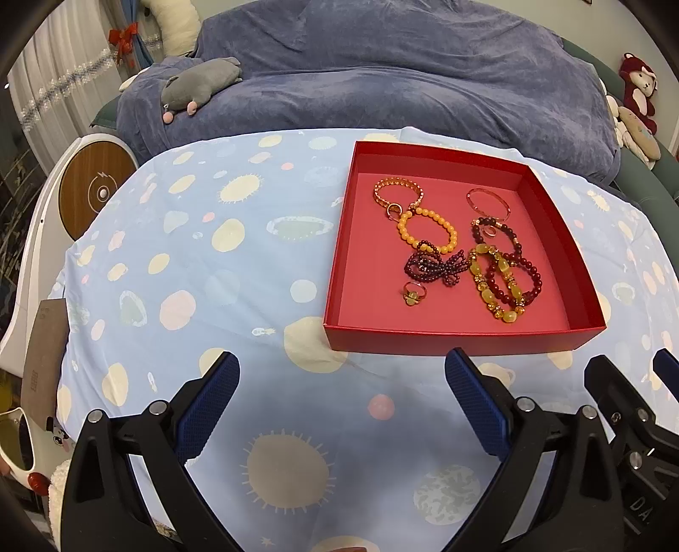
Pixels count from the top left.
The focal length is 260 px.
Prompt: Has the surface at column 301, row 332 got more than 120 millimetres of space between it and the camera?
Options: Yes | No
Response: Yes

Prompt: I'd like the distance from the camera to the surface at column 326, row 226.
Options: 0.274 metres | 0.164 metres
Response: 0.274 metres

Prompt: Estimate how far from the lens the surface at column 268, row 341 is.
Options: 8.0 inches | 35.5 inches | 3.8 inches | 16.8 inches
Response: 8.0 inches

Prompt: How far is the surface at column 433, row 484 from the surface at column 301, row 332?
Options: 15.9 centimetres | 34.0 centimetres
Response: 15.9 centimetres

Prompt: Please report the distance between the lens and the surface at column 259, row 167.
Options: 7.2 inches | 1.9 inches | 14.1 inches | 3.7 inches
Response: 14.1 inches

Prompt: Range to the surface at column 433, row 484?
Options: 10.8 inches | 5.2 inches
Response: 5.2 inches

